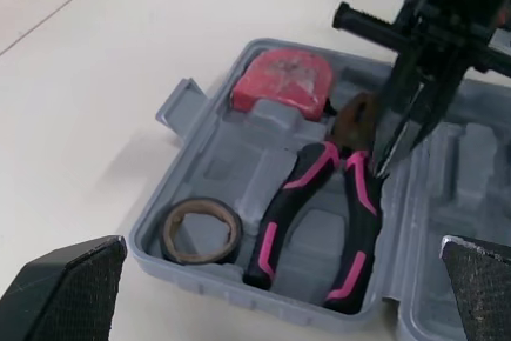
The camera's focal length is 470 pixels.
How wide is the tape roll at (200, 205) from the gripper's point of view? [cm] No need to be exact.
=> 4 centimetres
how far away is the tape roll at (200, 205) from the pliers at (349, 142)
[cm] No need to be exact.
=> 10 centimetres
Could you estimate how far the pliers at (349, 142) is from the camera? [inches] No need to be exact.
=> 11 inches
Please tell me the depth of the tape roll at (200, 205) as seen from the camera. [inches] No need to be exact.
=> 10 inches
